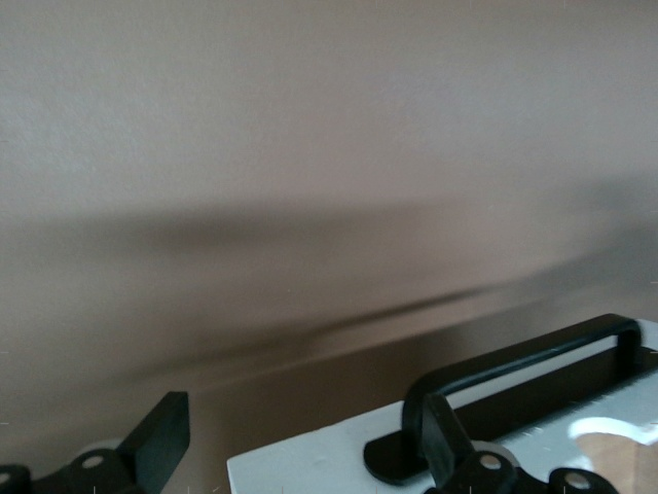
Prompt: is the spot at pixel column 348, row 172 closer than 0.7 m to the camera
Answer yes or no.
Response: yes

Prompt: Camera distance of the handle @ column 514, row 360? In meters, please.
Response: 0.201 m

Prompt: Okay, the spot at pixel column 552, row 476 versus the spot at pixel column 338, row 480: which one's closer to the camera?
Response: the spot at pixel column 552, row 476

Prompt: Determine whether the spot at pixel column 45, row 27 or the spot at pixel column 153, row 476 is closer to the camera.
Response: the spot at pixel column 153, row 476

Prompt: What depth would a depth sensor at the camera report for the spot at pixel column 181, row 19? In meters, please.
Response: 0.237 m

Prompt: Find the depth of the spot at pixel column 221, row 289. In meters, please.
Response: 0.278 m

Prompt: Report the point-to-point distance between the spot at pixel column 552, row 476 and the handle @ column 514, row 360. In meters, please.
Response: 0.111 m

